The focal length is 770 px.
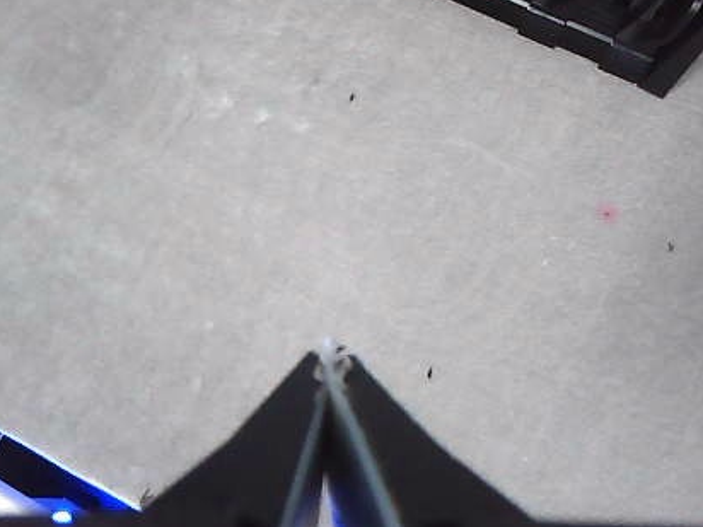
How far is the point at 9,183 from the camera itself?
446 mm

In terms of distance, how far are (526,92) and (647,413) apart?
0.189 meters

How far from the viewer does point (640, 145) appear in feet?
1.442

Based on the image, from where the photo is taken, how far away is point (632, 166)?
1.435 ft

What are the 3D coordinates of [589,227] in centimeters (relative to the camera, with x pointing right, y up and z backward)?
(13.2, 2.0, -43.1)

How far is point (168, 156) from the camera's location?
0.447 metres

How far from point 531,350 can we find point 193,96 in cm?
24.3

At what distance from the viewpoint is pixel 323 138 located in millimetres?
446

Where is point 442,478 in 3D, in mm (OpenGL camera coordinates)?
(10, -25, -90)

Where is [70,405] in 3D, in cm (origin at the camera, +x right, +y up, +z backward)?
(-15.3, -7.7, -42.1)

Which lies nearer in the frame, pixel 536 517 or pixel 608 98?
pixel 536 517

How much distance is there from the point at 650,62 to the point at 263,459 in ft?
1.307

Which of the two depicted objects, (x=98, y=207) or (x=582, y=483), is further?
(x=98, y=207)

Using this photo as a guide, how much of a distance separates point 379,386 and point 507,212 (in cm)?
33.2

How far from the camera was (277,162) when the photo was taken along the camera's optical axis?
1.458 ft

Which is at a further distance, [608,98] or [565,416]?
[608,98]

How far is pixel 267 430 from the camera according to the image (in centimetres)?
10.0

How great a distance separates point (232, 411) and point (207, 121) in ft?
0.552

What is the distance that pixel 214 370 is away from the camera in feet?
1.388

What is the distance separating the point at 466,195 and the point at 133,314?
7.84 inches

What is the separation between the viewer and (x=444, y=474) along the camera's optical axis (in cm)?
9.1
